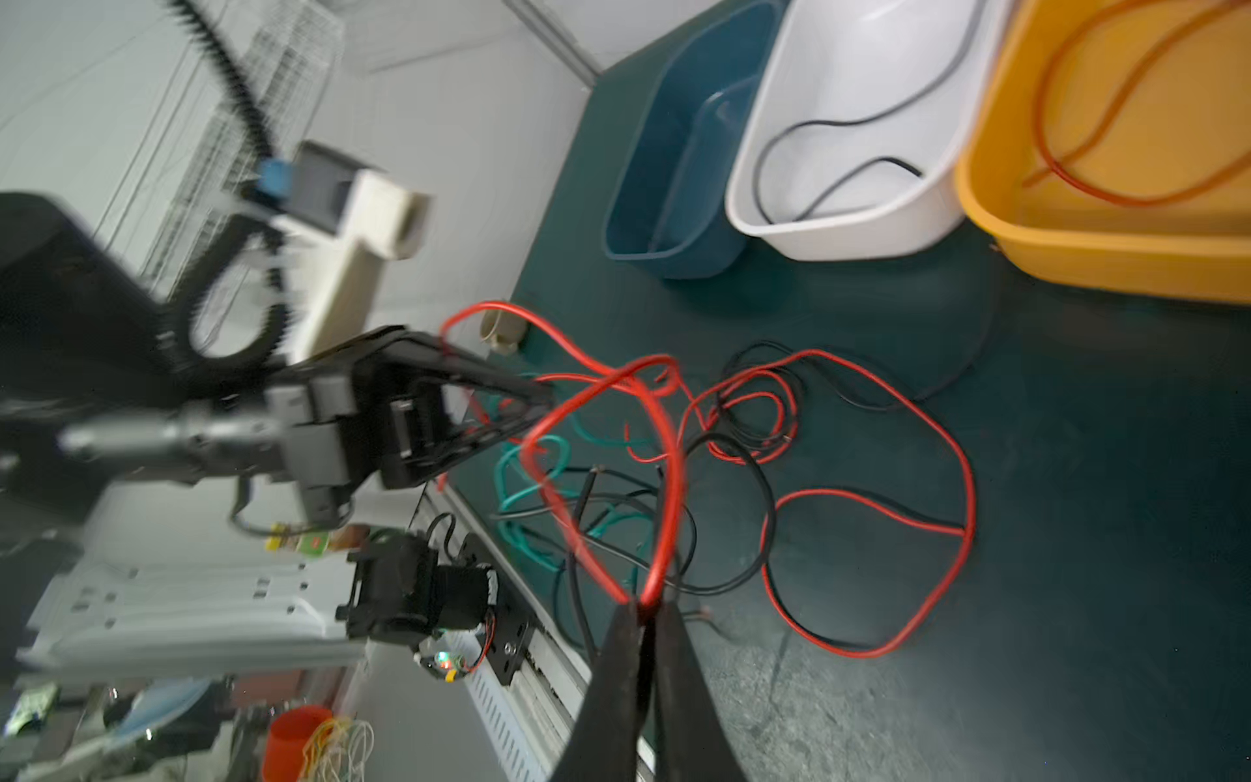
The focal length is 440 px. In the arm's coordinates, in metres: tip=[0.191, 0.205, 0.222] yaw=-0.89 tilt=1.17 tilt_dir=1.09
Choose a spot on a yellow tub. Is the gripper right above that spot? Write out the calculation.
Yellow tub: at (1044, 237)
Going straight down, the gripper lands at: (925, 641)
Gap right in the picture ≈ 0.108 m
Gap up in the picture ≈ 0.140 m
Picture right, in the arm's axes = (cos(yaw), sin(yaw)) = (cos(-0.89), sin(-0.89)) = (0.629, -0.777)
Picture up, in the arm's axes = (-sin(yaw), cos(yaw)) = (0.777, 0.629)
Move = gap right × picture right + gap up × picture up = 0.108 × (0.629, -0.777) + 0.140 × (0.777, 0.629) = (0.177, 0.004) m
Target = tip + move = (0.191, 0.205) + (0.177, 0.004) = (0.368, 0.209) m
Distance to move = √(0.177² + 0.004²) = 0.177 m
Lined up (within 0.02 m)? 0.177 ≥ 0.02, so no
